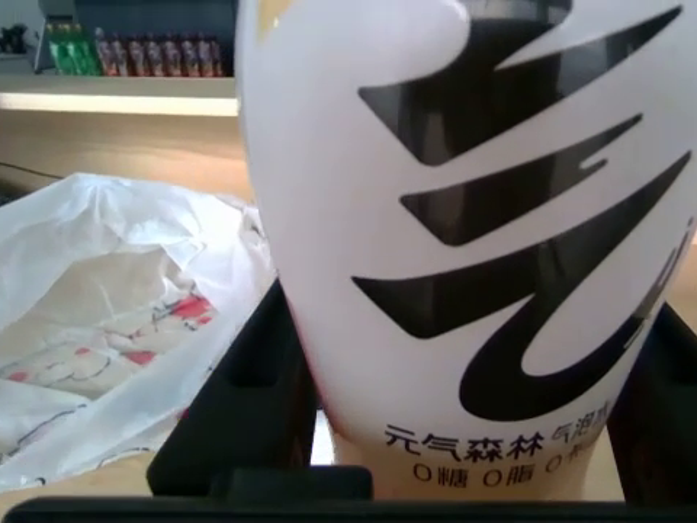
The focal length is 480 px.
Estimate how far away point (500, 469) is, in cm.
7.9
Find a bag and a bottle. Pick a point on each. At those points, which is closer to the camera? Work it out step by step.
Bag: pixel (116, 273), depth ≈ 49.4 cm
Bottle: pixel (477, 247), depth ≈ 5.8 cm
Comparison: 5.8 < 49.4
Answer: bottle
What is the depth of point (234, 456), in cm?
6.8
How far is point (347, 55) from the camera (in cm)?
5.0
